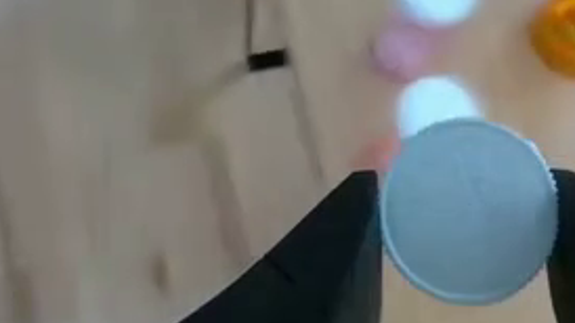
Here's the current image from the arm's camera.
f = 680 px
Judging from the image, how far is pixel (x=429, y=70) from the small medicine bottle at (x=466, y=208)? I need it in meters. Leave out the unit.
0.190
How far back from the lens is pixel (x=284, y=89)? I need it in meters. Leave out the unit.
0.426
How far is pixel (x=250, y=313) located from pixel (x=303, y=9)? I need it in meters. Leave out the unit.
0.228
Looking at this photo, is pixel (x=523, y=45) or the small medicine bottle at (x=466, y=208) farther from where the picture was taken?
pixel (x=523, y=45)
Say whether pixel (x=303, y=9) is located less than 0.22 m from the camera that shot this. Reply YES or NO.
NO.
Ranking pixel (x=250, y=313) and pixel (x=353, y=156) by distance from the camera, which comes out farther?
pixel (x=353, y=156)
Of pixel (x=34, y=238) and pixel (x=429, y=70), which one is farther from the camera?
pixel (x=34, y=238)
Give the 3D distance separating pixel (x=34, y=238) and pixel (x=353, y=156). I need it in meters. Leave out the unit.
0.206
